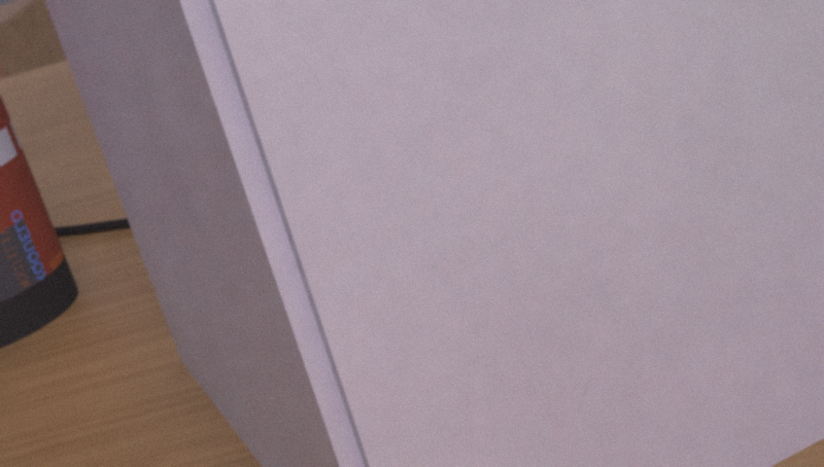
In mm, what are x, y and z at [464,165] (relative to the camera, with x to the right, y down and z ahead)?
(9, -11, 211)

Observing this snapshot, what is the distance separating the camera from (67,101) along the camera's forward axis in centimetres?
84.4

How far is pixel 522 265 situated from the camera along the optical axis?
22.0cm

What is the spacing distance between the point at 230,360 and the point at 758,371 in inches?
4.50

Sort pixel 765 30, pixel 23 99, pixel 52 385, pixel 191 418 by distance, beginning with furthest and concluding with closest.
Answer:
pixel 23 99
pixel 52 385
pixel 191 418
pixel 765 30

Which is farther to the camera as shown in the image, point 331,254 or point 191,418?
point 191,418

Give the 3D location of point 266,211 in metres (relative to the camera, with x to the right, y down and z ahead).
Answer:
(-0.023, -0.003, 0.203)

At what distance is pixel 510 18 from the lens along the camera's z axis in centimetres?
20.9

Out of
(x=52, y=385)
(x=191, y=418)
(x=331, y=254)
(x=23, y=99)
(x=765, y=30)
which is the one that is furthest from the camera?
(x=23, y=99)

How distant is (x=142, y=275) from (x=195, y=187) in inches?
9.24

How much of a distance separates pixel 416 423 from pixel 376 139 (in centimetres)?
4.9

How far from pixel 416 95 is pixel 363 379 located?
47mm

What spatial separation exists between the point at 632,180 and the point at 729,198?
2.1cm

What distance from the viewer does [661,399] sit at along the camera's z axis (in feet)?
0.779

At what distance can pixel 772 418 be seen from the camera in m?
0.249

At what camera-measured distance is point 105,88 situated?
11.94 inches

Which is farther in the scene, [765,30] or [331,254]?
[765,30]

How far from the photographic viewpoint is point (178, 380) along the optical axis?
37.1cm

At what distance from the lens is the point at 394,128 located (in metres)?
0.205

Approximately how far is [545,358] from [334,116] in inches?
2.32

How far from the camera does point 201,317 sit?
0.305 metres

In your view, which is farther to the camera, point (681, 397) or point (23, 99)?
point (23, 99)

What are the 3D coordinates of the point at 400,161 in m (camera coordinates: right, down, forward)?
(-0.002, -0.012, 0.207)
